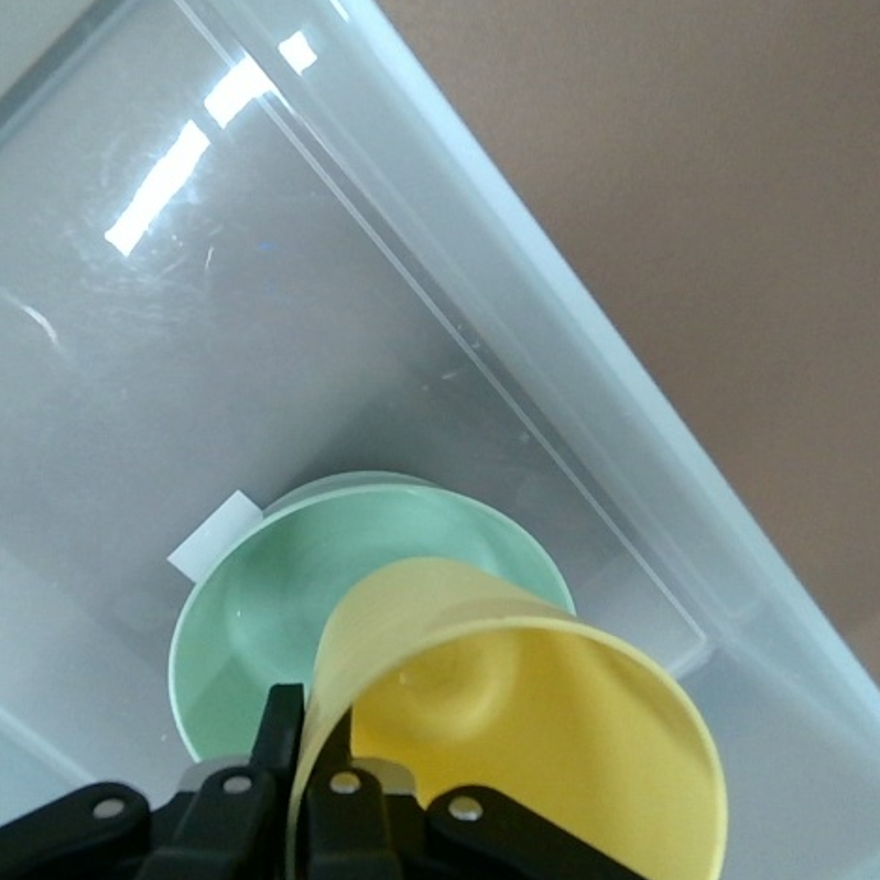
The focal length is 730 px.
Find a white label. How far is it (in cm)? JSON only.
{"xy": [207, 541], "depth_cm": 25.0}
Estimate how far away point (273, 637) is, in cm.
25.4
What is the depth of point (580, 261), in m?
0.225
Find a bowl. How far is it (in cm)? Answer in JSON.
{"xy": [246, 622], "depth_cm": 24.9}
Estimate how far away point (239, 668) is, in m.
0.244
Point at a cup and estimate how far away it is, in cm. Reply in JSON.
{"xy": [537, 743], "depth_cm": 20.4}
